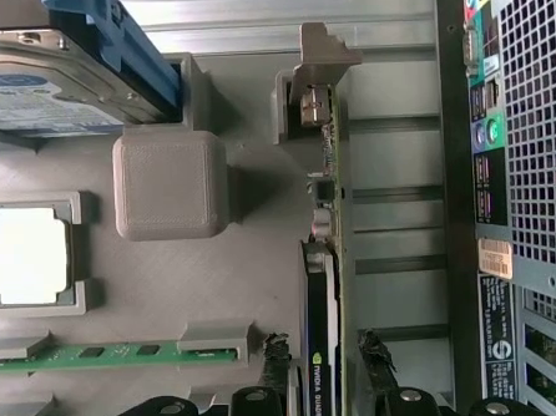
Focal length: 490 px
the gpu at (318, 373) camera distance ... 20 centimeters
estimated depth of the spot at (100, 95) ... 18 centimeters
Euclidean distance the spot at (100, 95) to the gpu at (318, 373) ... 14 centimeters
